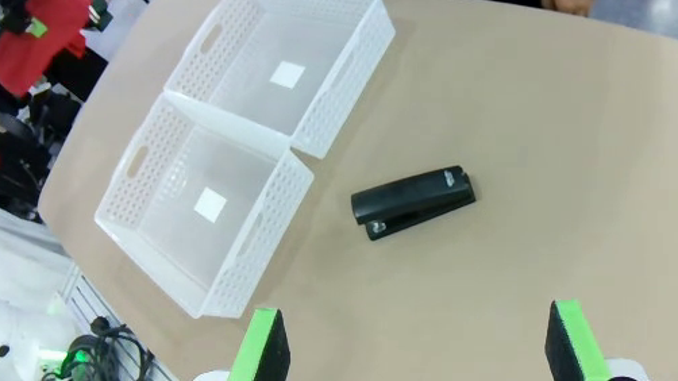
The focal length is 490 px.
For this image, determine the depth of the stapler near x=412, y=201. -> Maybe 463 mm.
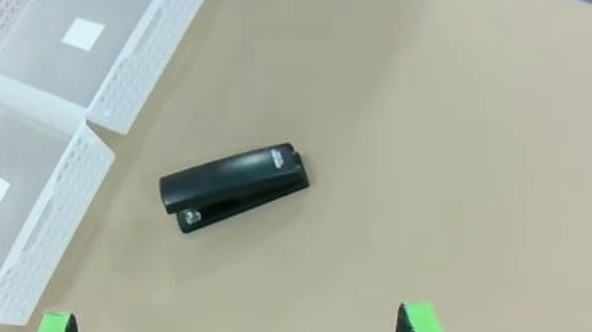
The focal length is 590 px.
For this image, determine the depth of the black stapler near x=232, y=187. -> Maybe 464 mm.
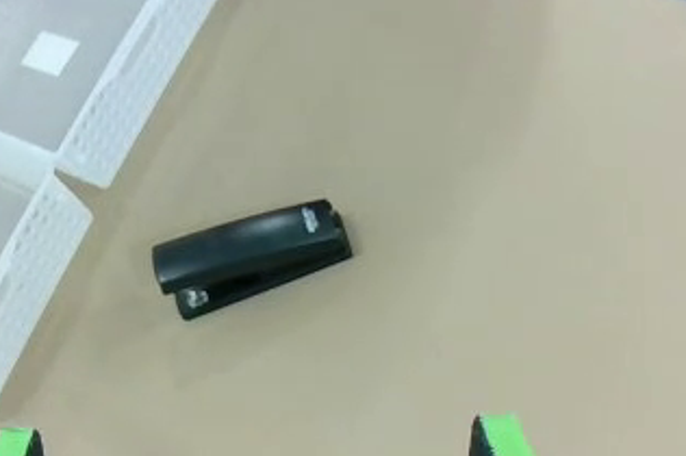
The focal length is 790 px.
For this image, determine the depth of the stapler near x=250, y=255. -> Maybe 464 mm.
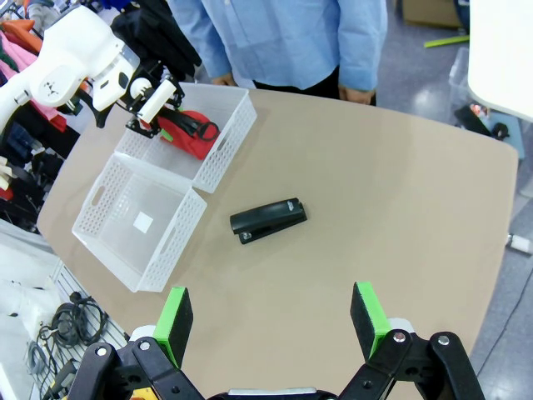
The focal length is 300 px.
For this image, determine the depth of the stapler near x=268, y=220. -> Maybe 462 mm.
